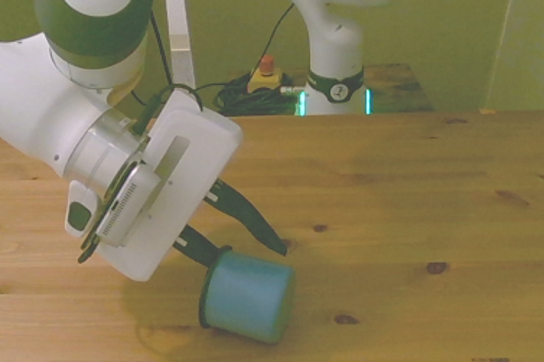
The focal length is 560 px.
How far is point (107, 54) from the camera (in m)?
0.492
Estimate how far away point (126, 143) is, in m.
0.535
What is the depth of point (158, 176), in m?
0.551
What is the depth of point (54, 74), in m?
0.547
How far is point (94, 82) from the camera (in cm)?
55.3
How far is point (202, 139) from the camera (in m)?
0.526
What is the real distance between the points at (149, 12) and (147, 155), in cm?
13.3
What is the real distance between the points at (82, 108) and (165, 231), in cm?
14.4
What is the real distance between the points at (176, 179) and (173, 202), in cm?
2.5
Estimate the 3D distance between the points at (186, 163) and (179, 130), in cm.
3.3
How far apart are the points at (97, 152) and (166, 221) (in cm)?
9.8
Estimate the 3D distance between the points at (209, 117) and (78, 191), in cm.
14.6
